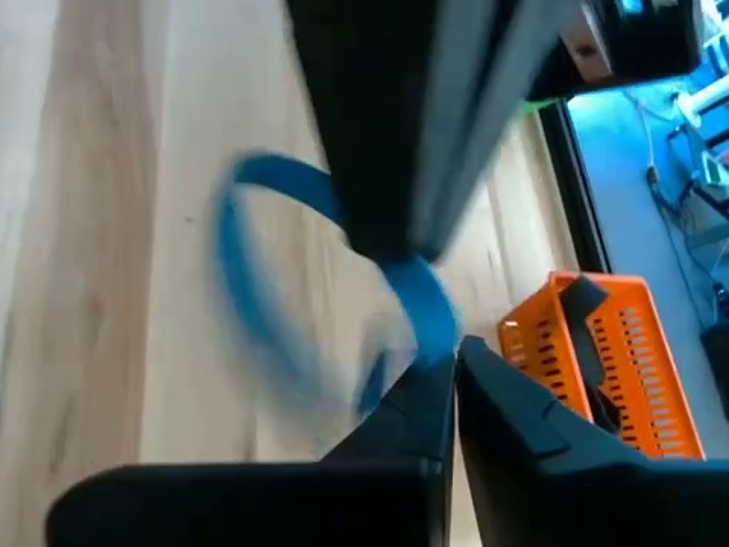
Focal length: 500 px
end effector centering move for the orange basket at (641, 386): 145 mm to the right, then 135 mm down
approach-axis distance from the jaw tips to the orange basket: 192 mm
